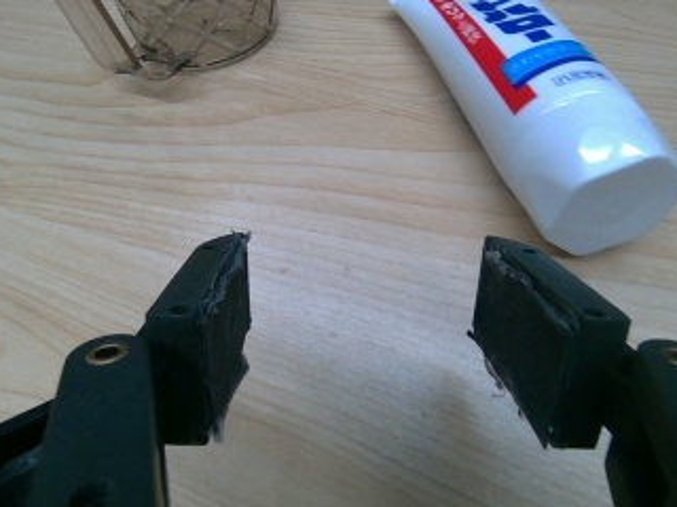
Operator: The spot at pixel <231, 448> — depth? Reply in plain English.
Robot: That's 4.6 inches.
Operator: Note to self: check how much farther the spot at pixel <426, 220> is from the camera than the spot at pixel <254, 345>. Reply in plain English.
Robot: About 0.8 inches further away.
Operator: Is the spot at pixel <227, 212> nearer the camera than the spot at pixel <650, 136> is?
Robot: no
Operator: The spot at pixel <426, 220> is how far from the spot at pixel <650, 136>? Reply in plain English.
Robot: 2.5 inches or so.
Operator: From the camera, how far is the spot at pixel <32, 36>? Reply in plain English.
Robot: 9.4 inches or so.
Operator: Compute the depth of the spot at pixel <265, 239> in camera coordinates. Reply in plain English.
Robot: Close to 6.0 inches.
